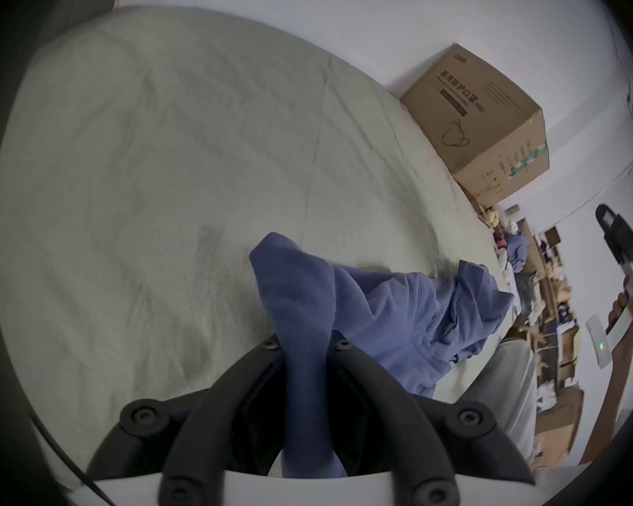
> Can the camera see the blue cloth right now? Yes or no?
yes
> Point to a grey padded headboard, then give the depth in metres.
There isn't a grey padded headboard in this view.
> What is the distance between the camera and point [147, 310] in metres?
0.099 metres
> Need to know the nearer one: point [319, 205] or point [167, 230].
point [167, 230]
